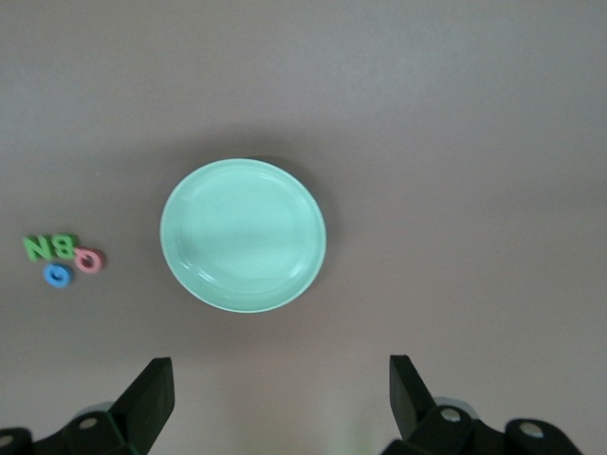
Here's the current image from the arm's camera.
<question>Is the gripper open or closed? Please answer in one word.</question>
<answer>Open</answer>
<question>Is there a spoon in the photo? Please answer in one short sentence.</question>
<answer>No, there is no spoon in the photo.</answer>
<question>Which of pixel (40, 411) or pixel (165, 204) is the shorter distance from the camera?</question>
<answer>Pixel (165, 204)</answer>
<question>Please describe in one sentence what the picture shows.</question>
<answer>A turquoise plate rests on a plain grey surface beside a small group of colourful letter-shaped pieces, with two dark gripper fingers visible at the bottom edge.</answer>
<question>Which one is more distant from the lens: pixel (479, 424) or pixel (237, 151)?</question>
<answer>Pixel (237, 151)</answer>
